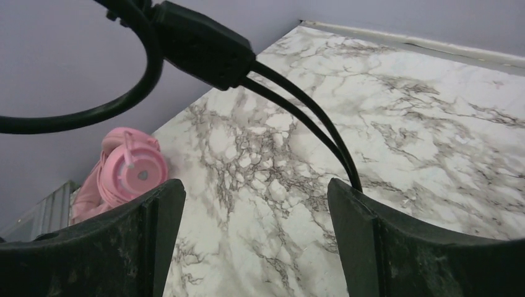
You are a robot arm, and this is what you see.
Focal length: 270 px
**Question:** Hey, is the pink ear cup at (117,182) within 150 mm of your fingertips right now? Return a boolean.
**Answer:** False

